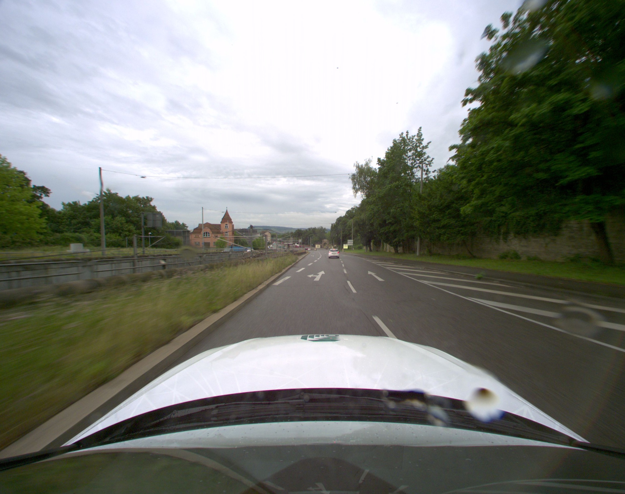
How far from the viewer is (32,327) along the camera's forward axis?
10.3 feet

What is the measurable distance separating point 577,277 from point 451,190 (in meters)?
13.0

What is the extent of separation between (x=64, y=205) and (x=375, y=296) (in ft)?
268

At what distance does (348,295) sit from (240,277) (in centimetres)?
439

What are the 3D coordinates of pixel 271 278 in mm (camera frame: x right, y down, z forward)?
(-2196, 1586, 11311)

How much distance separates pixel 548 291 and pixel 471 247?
55.3 ft

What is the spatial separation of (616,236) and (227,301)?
18468 millimetres

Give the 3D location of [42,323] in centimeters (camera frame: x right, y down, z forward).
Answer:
(-369, 104, 314)

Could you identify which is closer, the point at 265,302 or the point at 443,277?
the point at 265,302

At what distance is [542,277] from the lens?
33.7 feet

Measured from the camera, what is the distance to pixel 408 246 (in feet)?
112

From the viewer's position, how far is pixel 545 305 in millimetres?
6082

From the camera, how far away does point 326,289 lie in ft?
29.2

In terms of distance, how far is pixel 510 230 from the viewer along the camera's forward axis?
18.1m

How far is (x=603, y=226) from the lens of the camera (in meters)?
11.2

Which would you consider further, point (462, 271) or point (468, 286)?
point (462, 271)

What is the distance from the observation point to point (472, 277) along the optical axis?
38.2ft

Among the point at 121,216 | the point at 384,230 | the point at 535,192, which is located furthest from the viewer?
the point at 121,216

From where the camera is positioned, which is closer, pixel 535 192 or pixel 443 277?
pixel 443 277

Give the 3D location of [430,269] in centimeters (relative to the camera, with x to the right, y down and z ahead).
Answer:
(772, 160, 1585)

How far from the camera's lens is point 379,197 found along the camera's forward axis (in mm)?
31255

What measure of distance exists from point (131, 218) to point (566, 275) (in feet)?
241

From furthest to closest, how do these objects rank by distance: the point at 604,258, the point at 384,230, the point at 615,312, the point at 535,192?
the point at 384,230 > the point at 535,192 > the point at 604,258 > the point at 615,312
